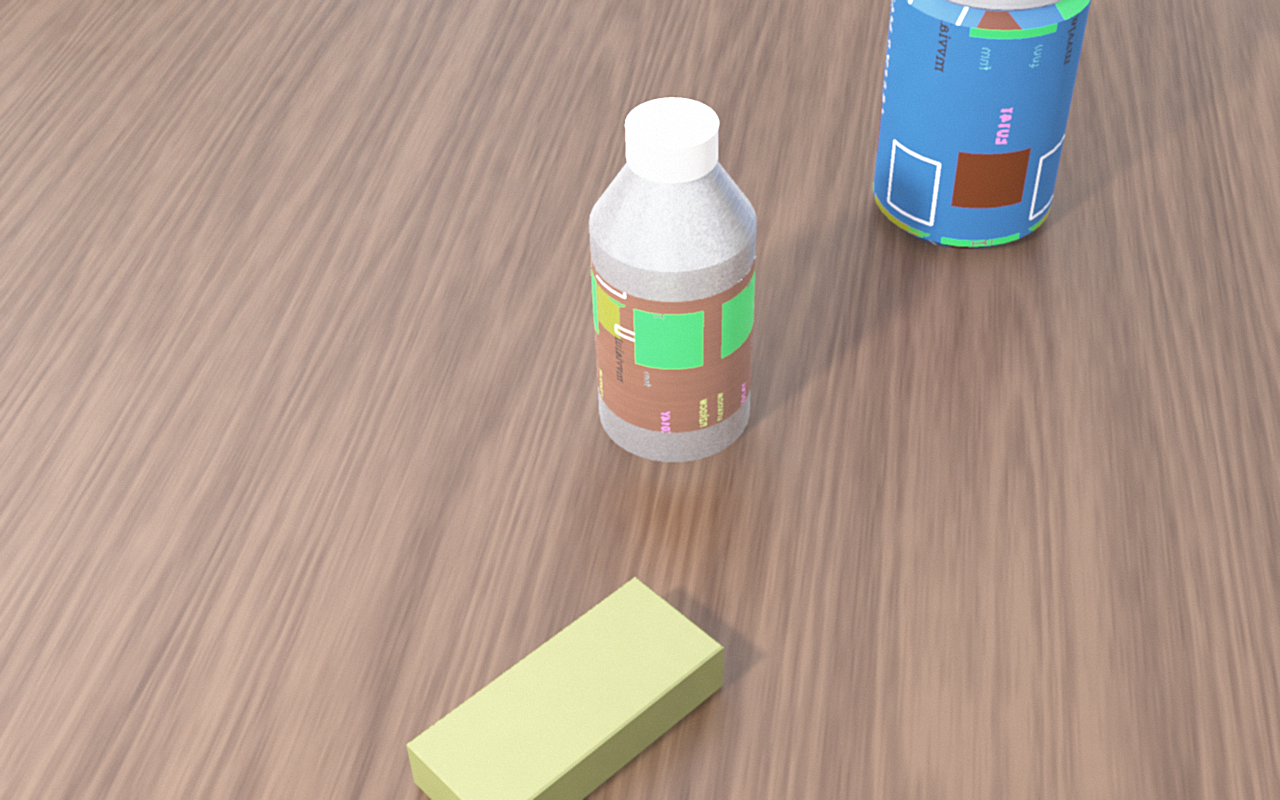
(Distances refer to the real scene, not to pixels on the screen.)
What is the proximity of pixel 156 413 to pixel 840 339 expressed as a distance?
10.51 inches

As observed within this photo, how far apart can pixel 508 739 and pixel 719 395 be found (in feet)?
0.51

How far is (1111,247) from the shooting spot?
2.138 ft

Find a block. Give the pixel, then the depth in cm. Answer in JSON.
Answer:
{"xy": [573, 705], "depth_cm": 46.0}

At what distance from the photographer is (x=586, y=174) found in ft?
2.30

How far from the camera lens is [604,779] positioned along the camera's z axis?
463mm

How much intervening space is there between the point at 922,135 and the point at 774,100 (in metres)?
0.14

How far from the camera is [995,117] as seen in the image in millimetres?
602

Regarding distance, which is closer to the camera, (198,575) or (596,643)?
(596,643)

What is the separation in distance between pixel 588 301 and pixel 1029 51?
0.650 ft

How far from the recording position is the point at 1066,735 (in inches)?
18.61

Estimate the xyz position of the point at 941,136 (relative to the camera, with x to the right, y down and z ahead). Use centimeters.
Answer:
(12.0, -10.5, 61.4)

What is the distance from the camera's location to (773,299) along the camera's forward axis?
631 mm

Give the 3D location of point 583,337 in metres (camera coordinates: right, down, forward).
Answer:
(-0.023, -0.025, 0.616)

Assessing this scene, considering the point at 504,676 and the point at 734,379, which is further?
the point at 734,379

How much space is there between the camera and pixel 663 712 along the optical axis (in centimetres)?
46.8

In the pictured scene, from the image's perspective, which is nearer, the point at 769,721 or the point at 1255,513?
the point at 769,721

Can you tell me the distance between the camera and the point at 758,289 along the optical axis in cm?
63.6
